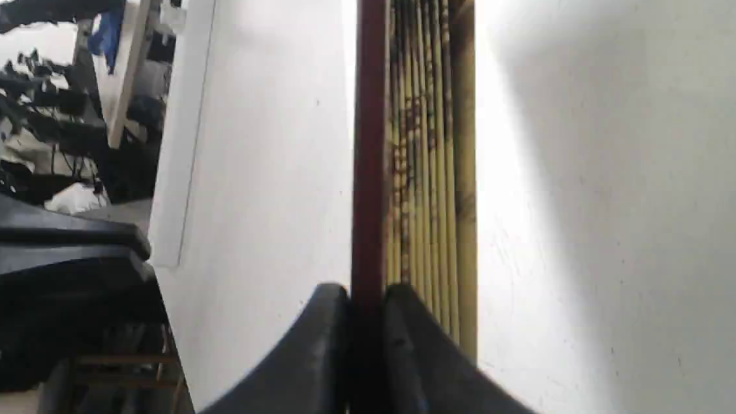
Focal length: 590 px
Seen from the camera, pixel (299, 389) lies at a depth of 7.6 cm.
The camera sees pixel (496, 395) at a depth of 7.5 cm.
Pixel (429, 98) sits 15.1 cm from the camera.
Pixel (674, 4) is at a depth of 20.9 cm.
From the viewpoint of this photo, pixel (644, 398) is 20.7 cm away.
